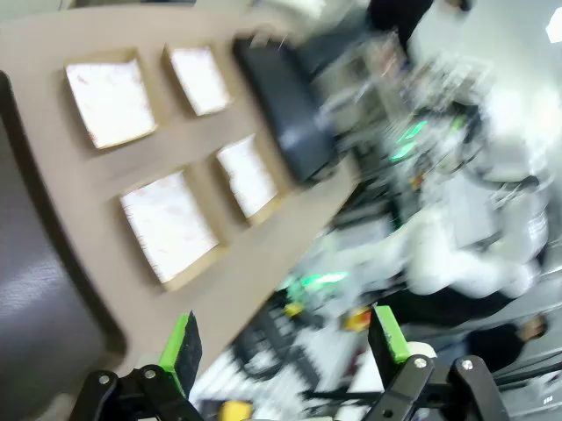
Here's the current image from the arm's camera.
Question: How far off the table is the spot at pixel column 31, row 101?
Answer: Around 0.0 inches

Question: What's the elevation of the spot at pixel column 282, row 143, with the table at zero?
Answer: Around 0.7 inches

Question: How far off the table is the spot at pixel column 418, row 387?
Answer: Around 13.9 inches

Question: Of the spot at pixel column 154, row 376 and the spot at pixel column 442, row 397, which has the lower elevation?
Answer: The spot at pixel column 154, row 376

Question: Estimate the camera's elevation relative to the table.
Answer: Around 15.1 inches

